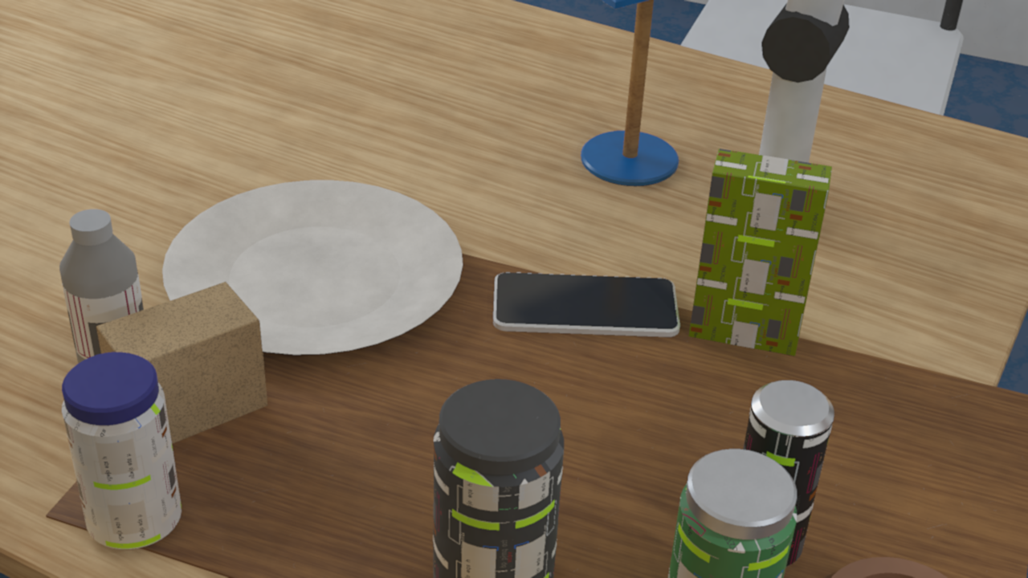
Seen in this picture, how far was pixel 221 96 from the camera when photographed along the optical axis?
4.808 ft

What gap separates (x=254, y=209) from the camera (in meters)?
1.269

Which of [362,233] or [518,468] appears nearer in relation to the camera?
[518,468]

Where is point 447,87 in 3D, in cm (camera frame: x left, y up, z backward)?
(7.2, 21.9, -150.0)

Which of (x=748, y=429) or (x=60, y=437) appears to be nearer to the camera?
(x=748, y=429)

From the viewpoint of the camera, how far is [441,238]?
1.237 meters

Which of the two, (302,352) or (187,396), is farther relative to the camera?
(302,352)

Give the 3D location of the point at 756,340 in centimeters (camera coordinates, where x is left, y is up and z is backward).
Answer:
(-20.1, -4.3, -115.0)

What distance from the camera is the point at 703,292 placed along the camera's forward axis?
1.135 m

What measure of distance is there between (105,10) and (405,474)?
33.56 inches

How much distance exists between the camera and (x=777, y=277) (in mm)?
1108

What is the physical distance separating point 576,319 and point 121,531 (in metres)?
0.415

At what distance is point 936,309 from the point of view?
47.73 inches

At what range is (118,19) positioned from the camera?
1.600m

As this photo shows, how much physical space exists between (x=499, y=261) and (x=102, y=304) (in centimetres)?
35.7

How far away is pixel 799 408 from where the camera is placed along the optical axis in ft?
2.938

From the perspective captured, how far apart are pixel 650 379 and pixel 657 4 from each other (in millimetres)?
2518
